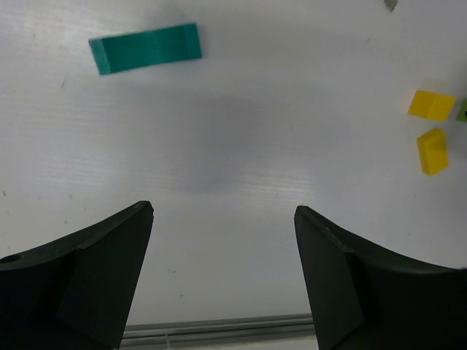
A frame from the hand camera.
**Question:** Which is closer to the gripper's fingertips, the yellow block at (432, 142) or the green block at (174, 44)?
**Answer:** the green block

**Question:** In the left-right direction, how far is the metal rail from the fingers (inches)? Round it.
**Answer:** 2 inches to the left

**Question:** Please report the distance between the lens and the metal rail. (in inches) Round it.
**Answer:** 14 inches

